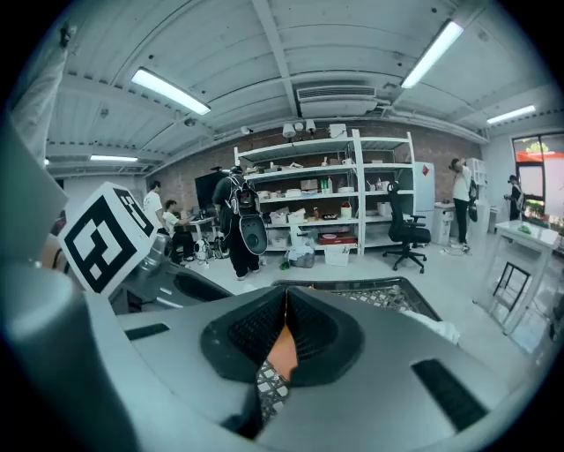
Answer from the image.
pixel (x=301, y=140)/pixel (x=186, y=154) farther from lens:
pixel (x=186, y=154)
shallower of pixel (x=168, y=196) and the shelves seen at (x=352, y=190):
shelves seen at (x=352, y=190)
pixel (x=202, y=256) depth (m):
2.46
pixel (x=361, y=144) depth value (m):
1.87
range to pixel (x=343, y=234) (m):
2.34
